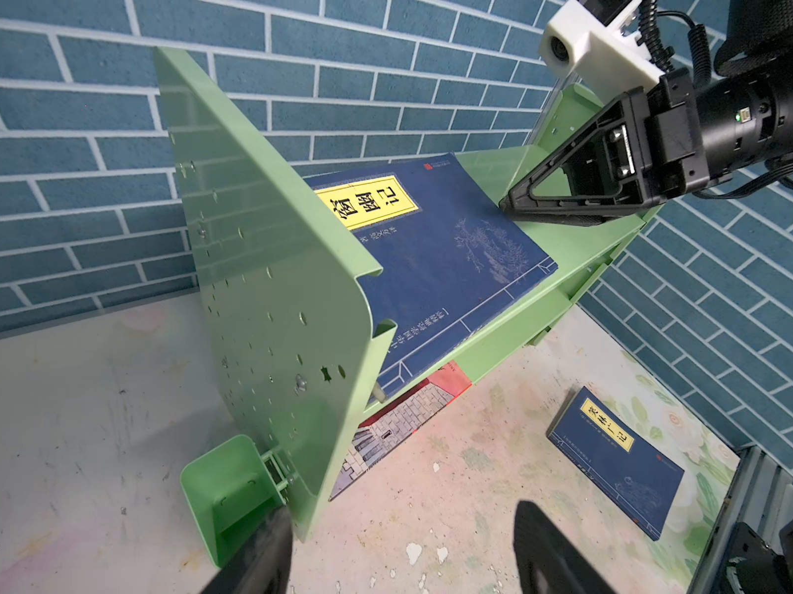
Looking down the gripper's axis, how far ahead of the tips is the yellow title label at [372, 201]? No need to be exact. About 0.17 meters.
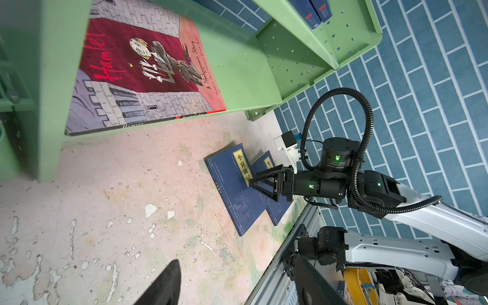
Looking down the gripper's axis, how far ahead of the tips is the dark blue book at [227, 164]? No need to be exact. About 0.32 meters.
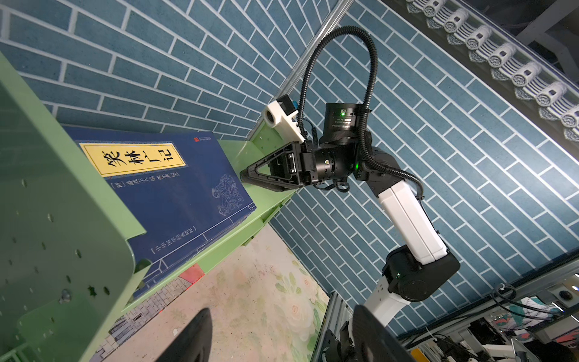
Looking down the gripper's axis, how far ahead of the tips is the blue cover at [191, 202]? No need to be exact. About 0.15 meters.
